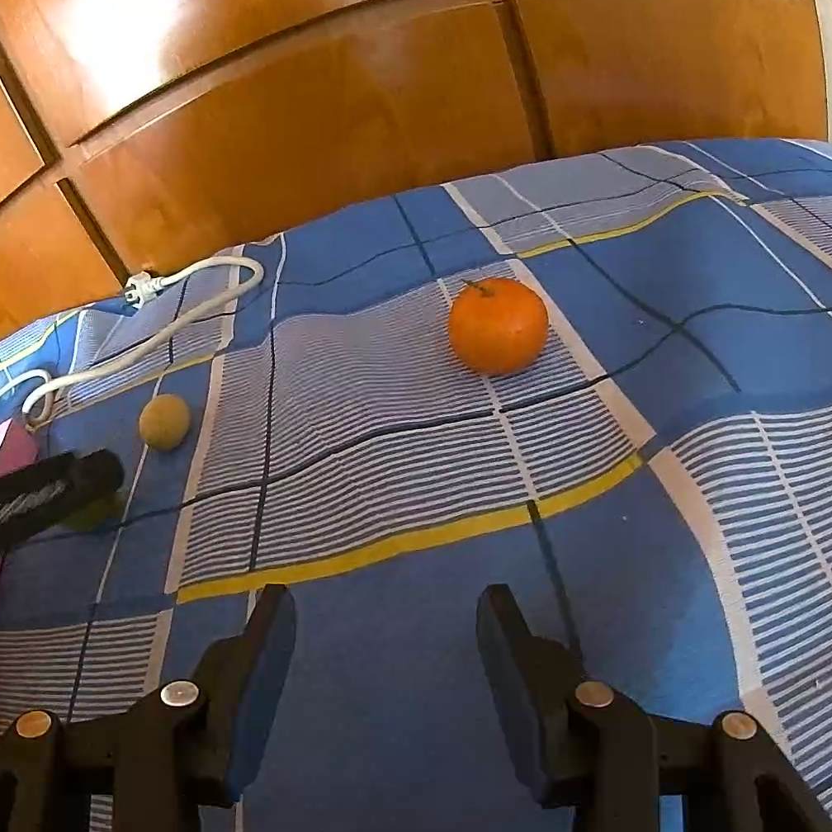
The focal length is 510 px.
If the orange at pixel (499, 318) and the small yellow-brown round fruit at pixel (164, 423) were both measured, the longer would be the orange.
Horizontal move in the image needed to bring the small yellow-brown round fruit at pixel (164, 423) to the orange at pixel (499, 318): right.
